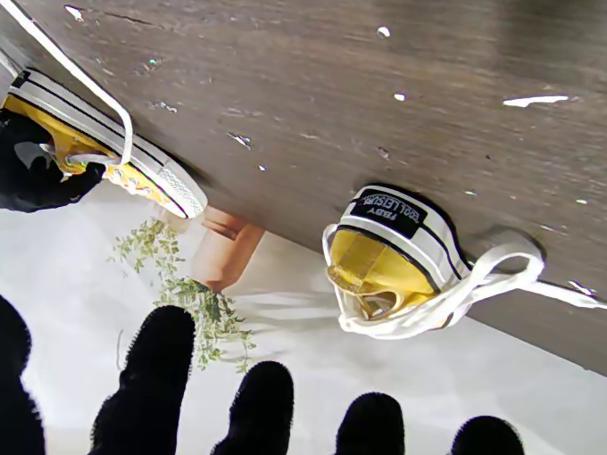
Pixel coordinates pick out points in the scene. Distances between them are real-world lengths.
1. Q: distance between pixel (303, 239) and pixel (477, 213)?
13.2 in
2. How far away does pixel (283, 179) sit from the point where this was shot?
16.4 in
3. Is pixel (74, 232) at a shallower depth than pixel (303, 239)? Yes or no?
No
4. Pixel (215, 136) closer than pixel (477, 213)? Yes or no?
No
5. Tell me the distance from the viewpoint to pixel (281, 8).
7.7 in
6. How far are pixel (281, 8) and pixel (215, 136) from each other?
8.0 in
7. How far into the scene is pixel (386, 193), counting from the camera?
12.3 in
